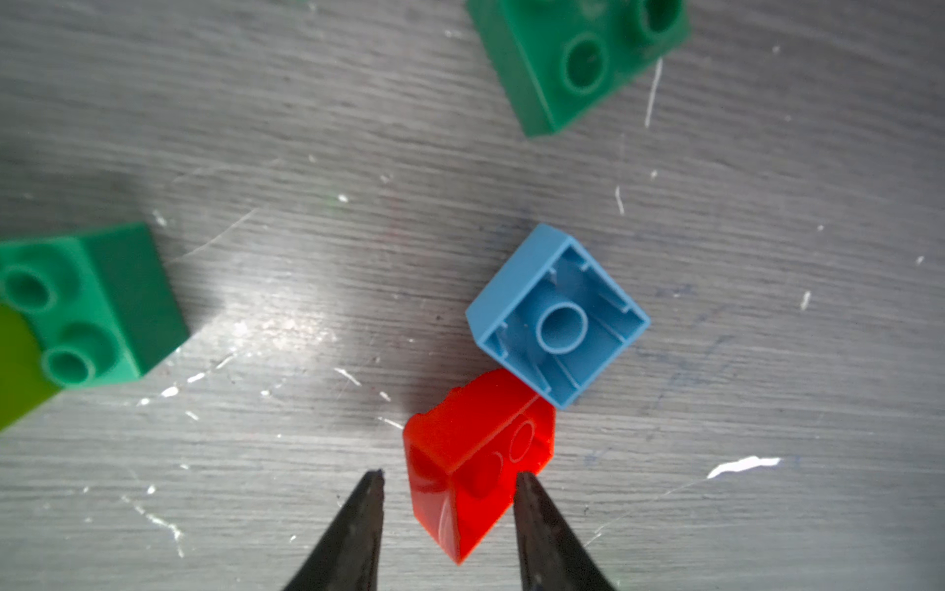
### If I widen the canvas only on the side opposite where the green brick at (86, 286) lies relative to the gripper, do I extend the right or left edge?
right

### Would pulling the green brick at (86, 286) toward the blue brick at (552, 316) mean dragging it to the right in the image?
yes

